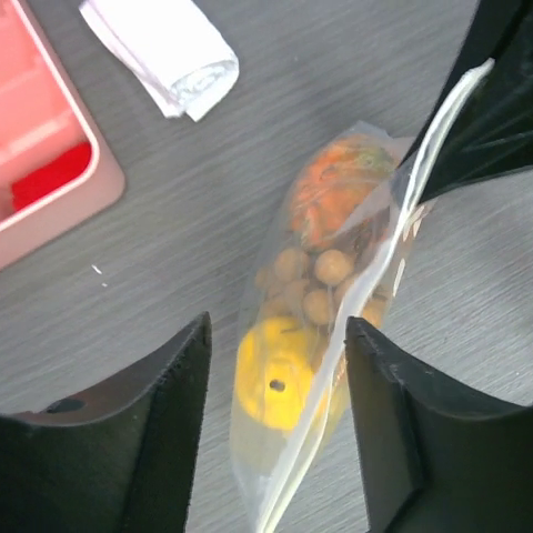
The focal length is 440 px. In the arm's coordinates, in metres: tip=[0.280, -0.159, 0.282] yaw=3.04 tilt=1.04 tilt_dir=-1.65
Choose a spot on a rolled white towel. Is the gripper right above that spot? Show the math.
Rolled white towel: at (164, 50)
Going straight down, the gripper lands at: (297, 334)
Offset right in the image ≈ -0.118 m
Offset up in the image ≈ 0.253 m
Image right, in the arm's axes = (cos(yaw), sin(yaw)) = (cos(3.04), sin(3.04)) = (-0.995, 0.101)
Image up, in the arm's axes = (-sin(yaw), cos(yaw)) = (-0.101, -0.995)
Move = offset right × image right + offset up × image up = -0.118 × (-0.995, 0.101) + 0.253 × (-0.101, -0.995) = (0.092, -0.264) m
Goal = tip + move = (0.280, -0.159) + (0.092, -0.264) = (0.372, -0.423) m
Length of the move = √(0.092² + (-0.264)²) = 0.280 m
Lined up (within 0.02 m)? 0.280 ≥ 0.02, so no
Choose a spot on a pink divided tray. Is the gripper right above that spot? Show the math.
Pink divided tray: at (3, 239)
Going straight down, the gripper lands at: (297, 334)
Offset right in the image ≈ -0.250 m
Offset up in the image ≈ 0.080 m
Image right, in the arm's axes = (cos(yaw), sin(yaw)) = (cos(3.04), sin(3.04)) = (-0.995, 0.101)
Image up, in the arm's axes = (-sin(yaw), cos(yaw)) = (-0.101, -0.995)
Move = offset right × image right + offset up × image up = -0.250 × (-0.995, 0.101) + 0.080 × (-0.101, -0.995) = (0.241, -0.105) m
Goal = tip + move = (0.280, -0.159) + (0.241, -0.105) = (0.521, -0.264) m
Length of the move = √(0.241² + (-0.105)²) = 0.263 m
Lined up (within 0.02 m)? 0.263 ≥ 0.02, so no
